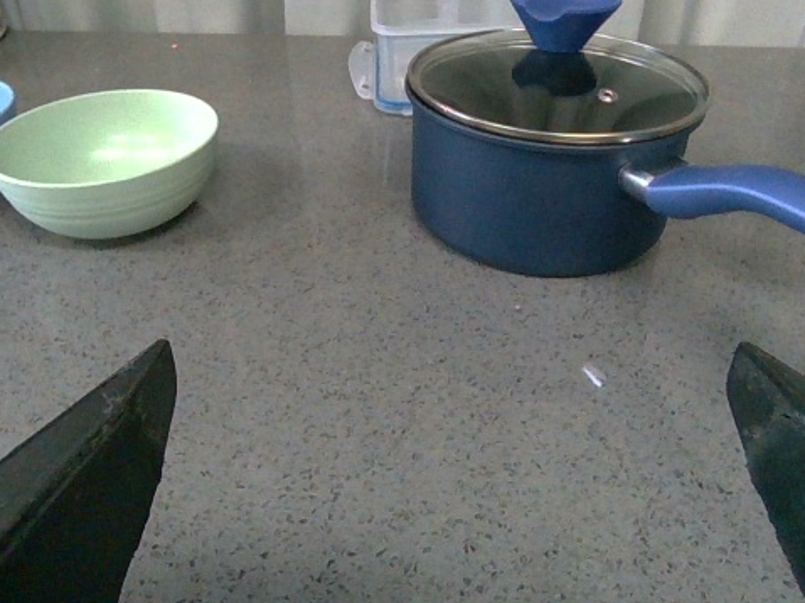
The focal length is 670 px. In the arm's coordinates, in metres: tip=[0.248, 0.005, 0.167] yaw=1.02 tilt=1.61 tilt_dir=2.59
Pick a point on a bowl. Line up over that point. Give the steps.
Bowl: at (105, 165)
Going straight down, the gripper lands: below the picture
Gap right in the picture ~ -0.206 m
Gap up in the picture ~ 0.347 m
Picture right, in the arm's axes = (cos(yaw), sin(yaw)) = (cos(1.02), sin(1.02)) = (0.523, 0.852)
Picture up, in the arm's axes = (-sin(yaw), cos(yaw)) = (-0.852, 0.523)
Move = gap right * picture right + gap up * picture up = -0.206 * (0.523, 0.852) + 0.347 * (-0.852, 0.523) = (-0.403, 0.006) m
New position = tip + move = (0.248, 0.005) + (-0.403, 0.006) = (-0.155, 0.011) m
Distance to move = sqrt((-0.403)**2 + 0.006**2) = 0.403 m
Lined up to begin with (within 0.02 m)? 0.403 >= 0.02, so no
